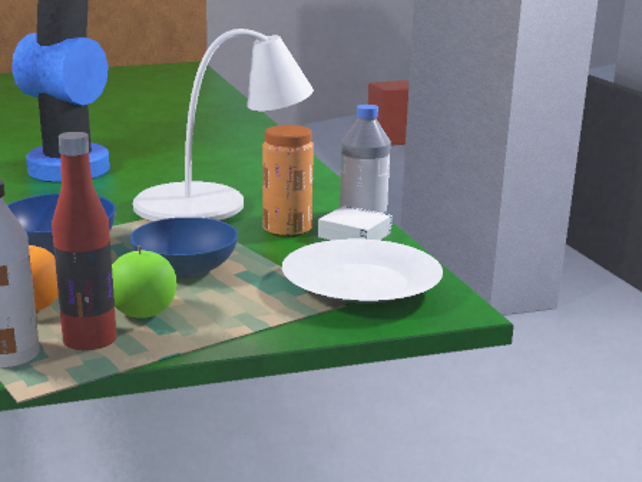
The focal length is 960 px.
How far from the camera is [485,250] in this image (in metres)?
2.52

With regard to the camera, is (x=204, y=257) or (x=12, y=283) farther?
(x=204, y=257)

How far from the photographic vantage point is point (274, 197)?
1334 millimetres

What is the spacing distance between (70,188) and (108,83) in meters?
1.42

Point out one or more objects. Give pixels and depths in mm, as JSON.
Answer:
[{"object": "jar", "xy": [287, 181], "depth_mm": 1321}, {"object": "bottle", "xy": [82, 253], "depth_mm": 976}, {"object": "plate", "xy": [361, 270], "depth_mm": 1233}, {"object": "bowl", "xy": [188, 241], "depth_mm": 1282}]

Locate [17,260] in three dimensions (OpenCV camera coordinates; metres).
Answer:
(-0.307, 0.019, 0.948)

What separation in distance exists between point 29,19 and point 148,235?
1.39 metres

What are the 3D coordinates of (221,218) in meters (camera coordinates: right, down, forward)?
(-0.146, -0.033, 1.399)

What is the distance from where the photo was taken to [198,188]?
4.899 feet

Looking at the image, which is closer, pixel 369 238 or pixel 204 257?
pixel 204 257

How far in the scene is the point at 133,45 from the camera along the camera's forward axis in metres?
2.53

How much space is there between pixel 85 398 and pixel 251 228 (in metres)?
0.47

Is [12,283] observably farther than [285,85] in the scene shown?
No

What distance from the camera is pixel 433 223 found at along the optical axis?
2803 millimetres

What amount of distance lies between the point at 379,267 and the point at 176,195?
0.38 meters

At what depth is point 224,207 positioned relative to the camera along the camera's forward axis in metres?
1.41

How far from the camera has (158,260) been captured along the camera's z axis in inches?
42.39

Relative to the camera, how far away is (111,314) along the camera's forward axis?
1.02 metres
